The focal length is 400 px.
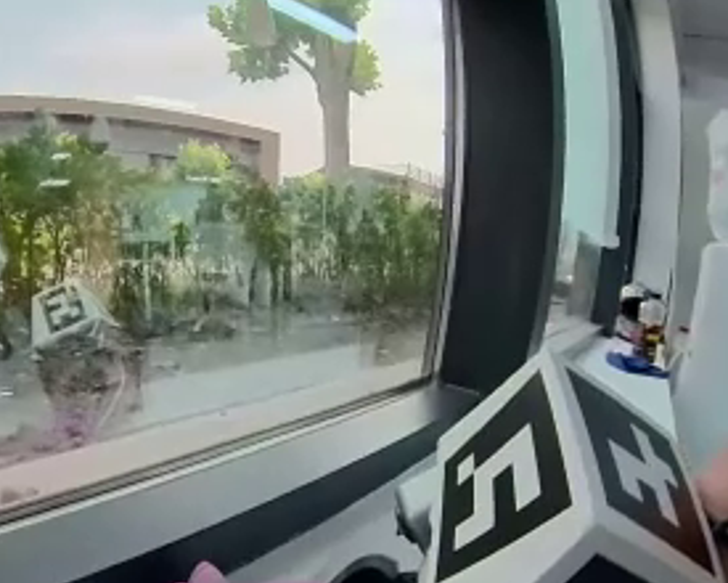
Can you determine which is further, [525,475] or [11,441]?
[11,441]

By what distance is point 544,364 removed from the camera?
0.131 meters

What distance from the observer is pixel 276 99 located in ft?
1.183

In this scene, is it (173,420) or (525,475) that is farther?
(173,420)

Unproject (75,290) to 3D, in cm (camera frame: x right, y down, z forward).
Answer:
(-18.6, -1.1, 22.3)

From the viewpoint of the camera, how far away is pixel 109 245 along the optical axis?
244 mm

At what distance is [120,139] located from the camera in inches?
9.73

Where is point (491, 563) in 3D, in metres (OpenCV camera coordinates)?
(0.037, 0.065, 0.091)

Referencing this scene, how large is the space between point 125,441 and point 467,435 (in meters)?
0.247

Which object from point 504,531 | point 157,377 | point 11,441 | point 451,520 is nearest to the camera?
point 504,531

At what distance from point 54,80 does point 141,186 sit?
9.3 cm

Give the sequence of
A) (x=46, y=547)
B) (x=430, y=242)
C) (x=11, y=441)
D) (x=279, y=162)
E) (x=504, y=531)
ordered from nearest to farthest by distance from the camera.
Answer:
(x=504, y=531) < (x=46, y=547) < (x=11, y=441) < (x=279, y=162) < (x=430, y=242)

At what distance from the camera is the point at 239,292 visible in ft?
1.109

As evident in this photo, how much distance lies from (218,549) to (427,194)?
19.56 inches

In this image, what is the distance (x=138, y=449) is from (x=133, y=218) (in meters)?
0.179

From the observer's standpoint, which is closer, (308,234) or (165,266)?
(165,266)

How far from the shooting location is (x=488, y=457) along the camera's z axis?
12.5 centimetres

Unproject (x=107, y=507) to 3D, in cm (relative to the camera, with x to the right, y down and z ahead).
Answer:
(-16.4, 13.9, 19.9)

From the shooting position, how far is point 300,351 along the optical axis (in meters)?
0.405

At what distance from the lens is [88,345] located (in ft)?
0.756

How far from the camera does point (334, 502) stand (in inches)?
12.58

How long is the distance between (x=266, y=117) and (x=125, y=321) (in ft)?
0.706

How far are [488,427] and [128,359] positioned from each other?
9.58 inches
